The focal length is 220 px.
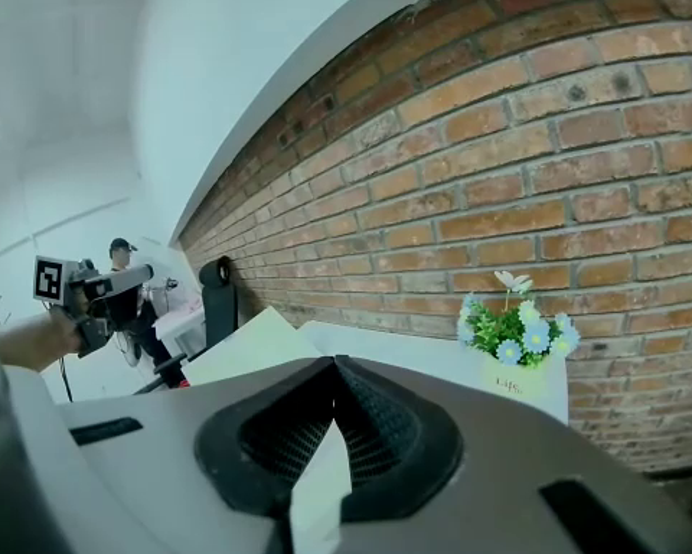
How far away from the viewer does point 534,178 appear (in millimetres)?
276

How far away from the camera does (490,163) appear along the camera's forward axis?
0.31 m

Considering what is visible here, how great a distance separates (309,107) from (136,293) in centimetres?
55.4

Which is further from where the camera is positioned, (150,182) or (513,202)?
(150,182)

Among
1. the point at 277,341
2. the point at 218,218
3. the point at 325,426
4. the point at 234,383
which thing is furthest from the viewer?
the point at 218,218

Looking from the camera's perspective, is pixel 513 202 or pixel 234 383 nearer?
pixel 234 383

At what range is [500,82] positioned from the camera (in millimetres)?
230

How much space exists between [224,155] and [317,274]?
514 millimetres

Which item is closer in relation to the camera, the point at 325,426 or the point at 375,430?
the point at 375,430

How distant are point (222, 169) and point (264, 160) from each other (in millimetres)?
229

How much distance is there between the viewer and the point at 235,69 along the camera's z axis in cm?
34.1

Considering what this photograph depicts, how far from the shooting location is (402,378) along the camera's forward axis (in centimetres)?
8.9

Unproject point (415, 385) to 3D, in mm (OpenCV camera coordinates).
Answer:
(28, 44, 83)

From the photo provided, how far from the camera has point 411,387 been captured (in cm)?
8.2

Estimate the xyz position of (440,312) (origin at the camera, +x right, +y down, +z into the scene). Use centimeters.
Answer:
(22.7, 8.8, 51.0)

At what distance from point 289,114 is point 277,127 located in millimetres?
66

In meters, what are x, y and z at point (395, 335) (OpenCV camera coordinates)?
(0.143, 0.169, 0.624)

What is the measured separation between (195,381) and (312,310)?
483 mm

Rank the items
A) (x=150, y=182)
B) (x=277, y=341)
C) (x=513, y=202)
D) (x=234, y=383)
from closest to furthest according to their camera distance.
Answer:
(x=234, y=383), (x=513, y=202), (x=277, y=341), (x=150, y=182)

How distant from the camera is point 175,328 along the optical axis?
4.659 feet

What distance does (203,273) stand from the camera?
1234 millimetres

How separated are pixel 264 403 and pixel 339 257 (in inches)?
22.60

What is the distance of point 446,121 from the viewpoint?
1.030 ft
